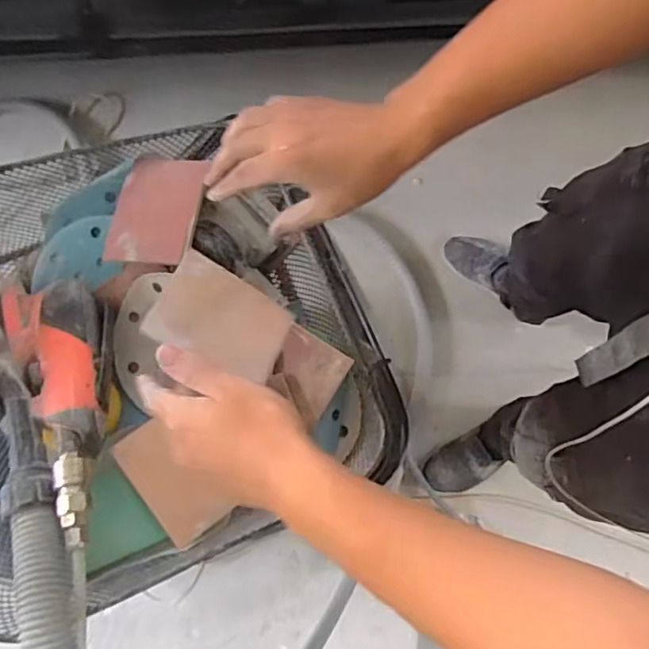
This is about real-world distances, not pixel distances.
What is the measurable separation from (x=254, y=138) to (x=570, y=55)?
8.77 inches

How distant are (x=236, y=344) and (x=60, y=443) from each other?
0.15 metres

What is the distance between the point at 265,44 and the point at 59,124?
58.6 centimetres

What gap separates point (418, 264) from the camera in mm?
1350

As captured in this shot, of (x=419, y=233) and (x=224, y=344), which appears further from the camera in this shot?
(x=419, y=233)

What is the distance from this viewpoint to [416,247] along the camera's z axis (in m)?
1.36

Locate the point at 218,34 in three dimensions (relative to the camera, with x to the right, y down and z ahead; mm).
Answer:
(-195, -533, 1112)

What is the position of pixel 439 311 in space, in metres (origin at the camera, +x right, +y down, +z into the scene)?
(0.252, -0.029, 1.329)

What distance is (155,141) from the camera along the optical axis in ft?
1.79

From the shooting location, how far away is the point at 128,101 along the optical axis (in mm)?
1439

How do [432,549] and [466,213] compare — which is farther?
[466,213]

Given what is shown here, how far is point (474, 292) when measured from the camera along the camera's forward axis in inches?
53.46

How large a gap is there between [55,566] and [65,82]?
1.31 m

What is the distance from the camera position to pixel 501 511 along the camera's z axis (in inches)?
48.00

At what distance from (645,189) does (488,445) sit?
2.357 ft

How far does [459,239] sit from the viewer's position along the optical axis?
136.1cm

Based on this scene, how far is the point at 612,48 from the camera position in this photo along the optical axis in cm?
37.9

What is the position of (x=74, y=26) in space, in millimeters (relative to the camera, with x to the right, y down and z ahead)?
(-440, -525, 1068)

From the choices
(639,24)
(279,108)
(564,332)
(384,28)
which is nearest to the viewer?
(639,24)

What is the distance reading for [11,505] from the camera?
1.412 feet

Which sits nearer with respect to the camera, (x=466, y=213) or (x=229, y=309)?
(x=229, y=309)

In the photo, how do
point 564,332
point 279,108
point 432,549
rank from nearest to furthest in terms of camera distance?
point 432,549 < point 279,108 < point 564,332

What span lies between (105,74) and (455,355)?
1022 millimetres
